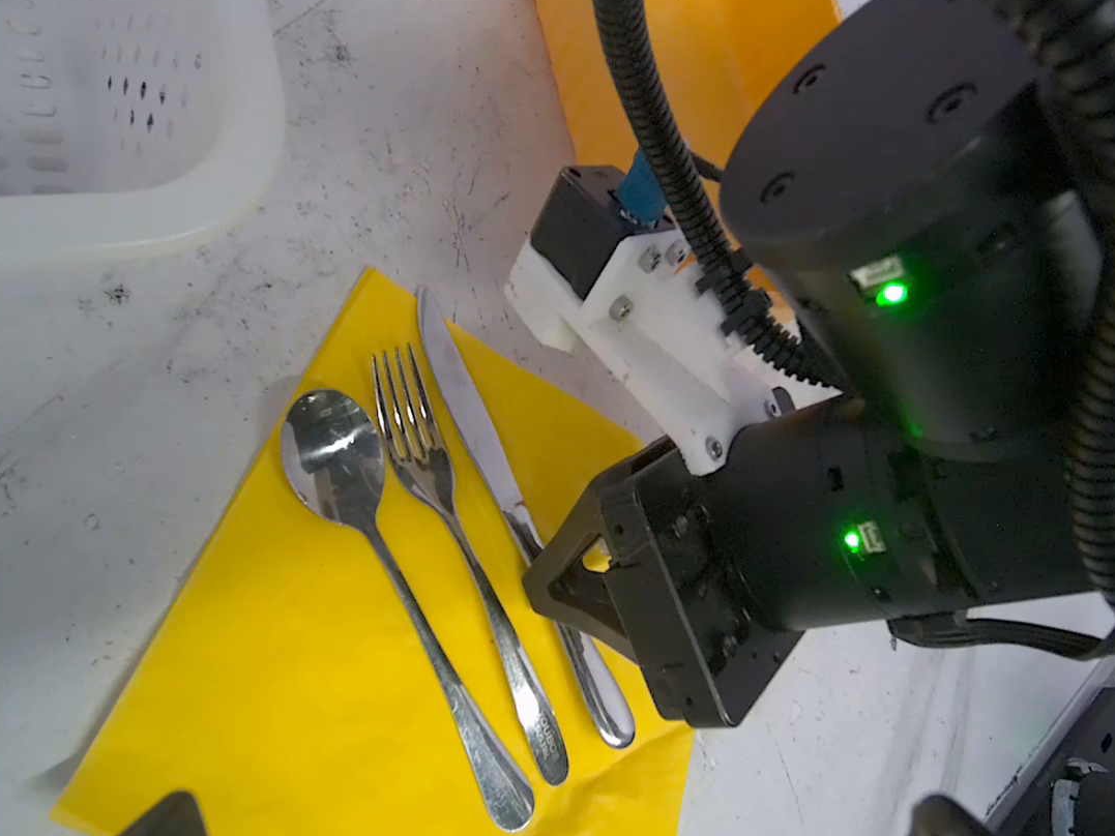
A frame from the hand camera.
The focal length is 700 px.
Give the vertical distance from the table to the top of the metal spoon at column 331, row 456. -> 1.7 cm
